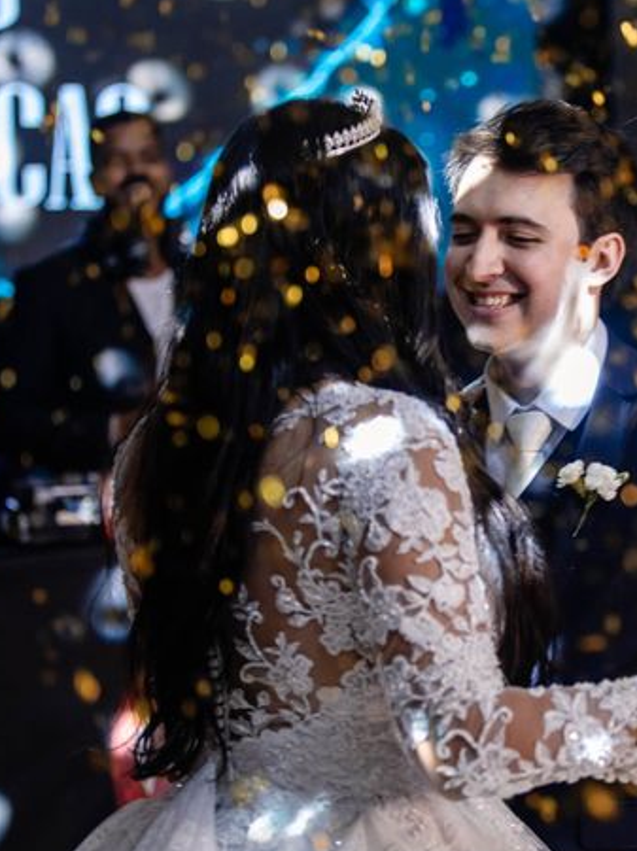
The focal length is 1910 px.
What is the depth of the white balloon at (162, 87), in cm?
388.7
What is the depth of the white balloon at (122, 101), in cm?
383.2
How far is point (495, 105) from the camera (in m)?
3.922
